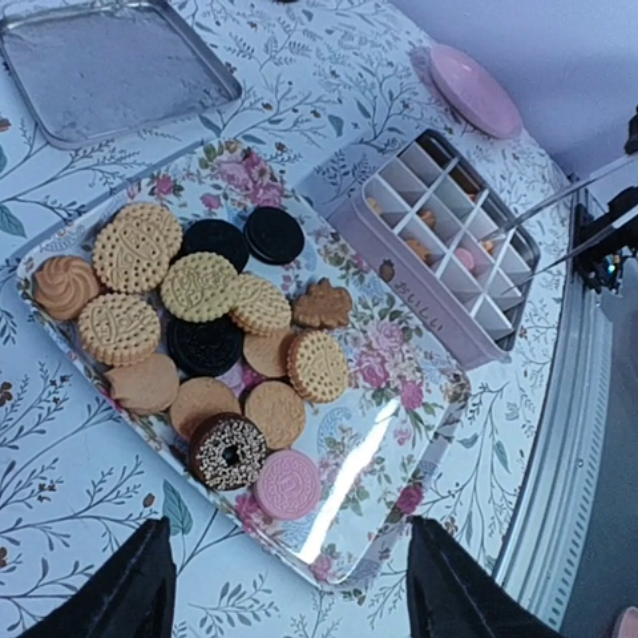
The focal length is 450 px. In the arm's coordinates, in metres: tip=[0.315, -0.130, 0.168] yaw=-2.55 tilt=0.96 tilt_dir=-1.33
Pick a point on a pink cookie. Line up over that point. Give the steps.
Pink cookie: at (286, 488)
Going straight down, the gripper lands at: (159, 517)
Error right in the picture ≈ 0.074 m
Error up in the picture ≈ 0.021 m
Picture right, in the arm's axes = (cos(yaw), sin(yaw)) = (cos(-2.55), sin(-2.55)) = (-0.830, -0.558)
Picture up, in the arm's axes = (-sin(yaw), cos(yaw)) = (0.558, -0.830)
Move = error right · picture right + error up · picture up = 0.074 · (-0.830, -0.558) + 0.021 · (0.558, -0.830) = (-0.050, -0.059) m
Goal = tip + move = (0.315, -0.130) + (-0.050, -0.059) = (0.265, -0.189) m
Length of the move = √((-0.050)² + (-0.059)²) = 0.077 m
Lined up before moving (within 0.02 m)? 0.077 ≥ 0.02, so no
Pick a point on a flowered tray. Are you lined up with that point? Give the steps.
Flowered tray: at (368, 439)
Going straight down, the gripper lands at: (159, 517)
Error right in the picture ≈ 0.142 m
Error up in the picture ≈ 0.057 m
Picture right, in the arm's axes = (cos(yaw), sin(yaw)) = (cos(-2.55), sin(-2.55)) = (-0.830, -0.558)
Picture up, in the arm's axes = (-sin(yaw), cos(yaw)) = (0.558, -0.830)
Move = error right · picture right + error up · picture up = 0.142 · (-0.830, -0.558) + 0.057 · (0.558, -0.830) = (-0.086, -0.127) m
Goal = tip + move = (0.315, -0.130) + (-0.086, -0.127) = (0.229, -0.257) m
Length of the move = √((-0.086)² + (-0.127)²) = 0.153 m
Lined up (within 0.02 m)? 0.153 ≥ 0.02, so no
